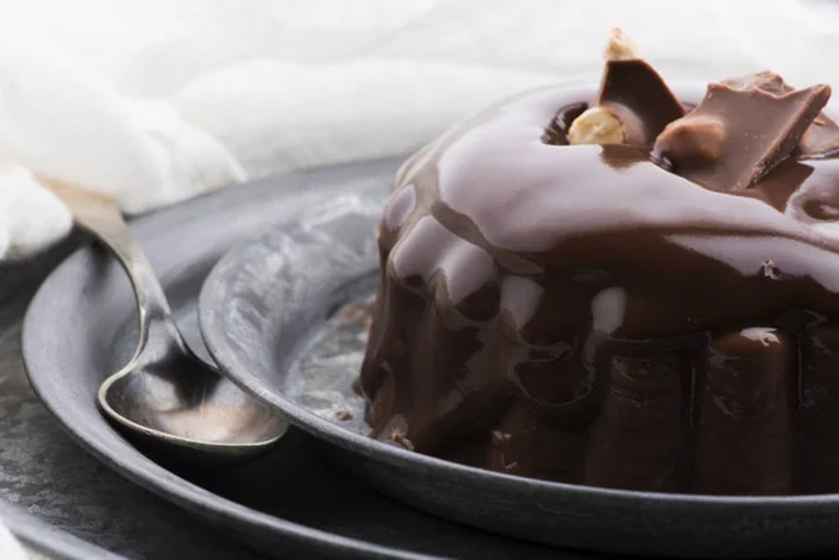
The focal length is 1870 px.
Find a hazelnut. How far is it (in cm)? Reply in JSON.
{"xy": [691, 142], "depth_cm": 34.7}
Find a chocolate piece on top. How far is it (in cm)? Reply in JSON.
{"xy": [739, 135], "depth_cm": 35.0}
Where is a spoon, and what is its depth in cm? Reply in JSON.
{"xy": [167, 363], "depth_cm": 36.6}
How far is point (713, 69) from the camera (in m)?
0.53
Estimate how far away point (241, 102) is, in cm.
51.7
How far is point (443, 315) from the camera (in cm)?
34.4
